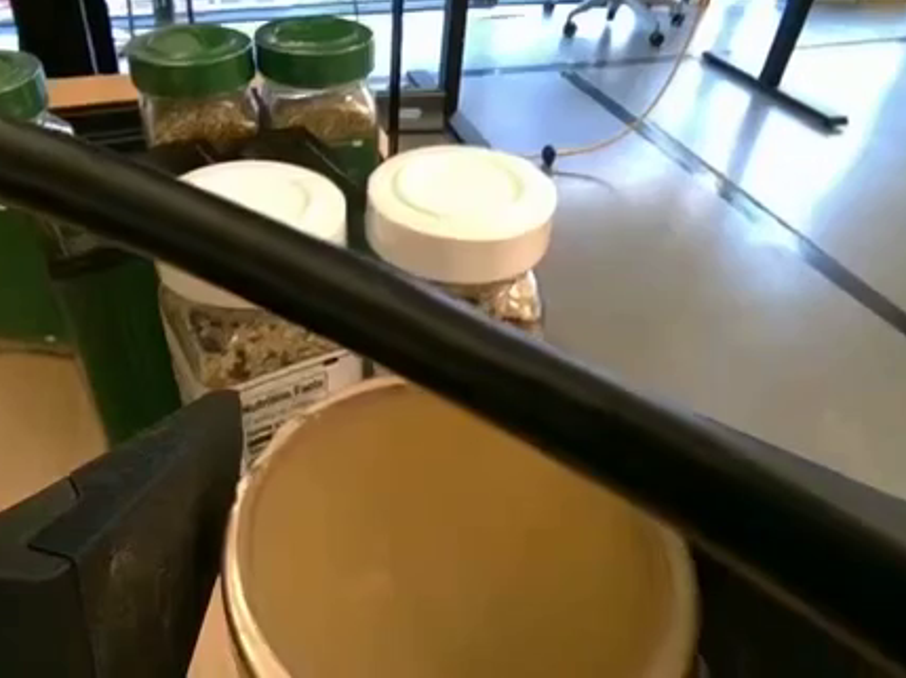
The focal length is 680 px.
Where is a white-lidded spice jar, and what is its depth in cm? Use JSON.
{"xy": [241, 350], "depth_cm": 15.0}
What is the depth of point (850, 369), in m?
1.455
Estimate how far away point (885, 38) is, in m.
3.144
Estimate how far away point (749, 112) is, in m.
2.480
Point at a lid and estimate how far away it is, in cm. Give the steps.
Location: (462, 205)
Endpoints: (370, 206), (550, 224)
Apparent size = √((550 − 370)² + (224 − 206)²) = 181 px
Actual size ≈ 4.0 cm
Distance from the camera = focal length × actual size / apparent size = 680 × 4.0 / 181 = 15.0 cm
